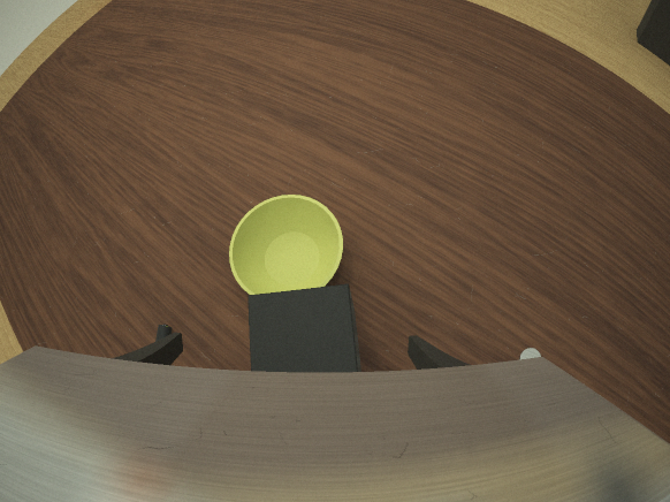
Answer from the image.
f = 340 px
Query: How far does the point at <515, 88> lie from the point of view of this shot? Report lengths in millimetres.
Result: 374 mm.
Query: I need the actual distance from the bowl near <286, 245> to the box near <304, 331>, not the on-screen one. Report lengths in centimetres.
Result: 12.8 cm.
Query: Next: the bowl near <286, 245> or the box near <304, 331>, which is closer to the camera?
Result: The box.
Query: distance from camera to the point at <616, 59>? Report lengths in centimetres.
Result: 121.0 cm.
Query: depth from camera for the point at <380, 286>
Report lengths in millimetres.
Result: 302 mm.
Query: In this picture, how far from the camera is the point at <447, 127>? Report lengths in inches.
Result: 14.1 in.
